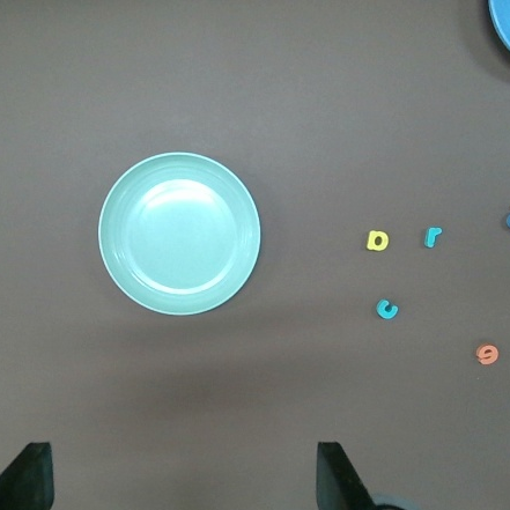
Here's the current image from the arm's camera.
Q: What's the vertical misalignment between the gripper heading and the green plate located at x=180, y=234, seen in the wrist cam?
a: up: 8.8 centimeters
b: down: 8.8 centimeters
A: a
Q: Looking at the image, is the green plate situated on the gripper's left or right?
a: left
b: right
A: a
Q: By how much should the gripper move forward to bring its tips level with the green plate?
a: 11.2 centimeters
b: 21.5 centimeters
c: 41.2 centimeters
d: 79.2 centimeters
A: c
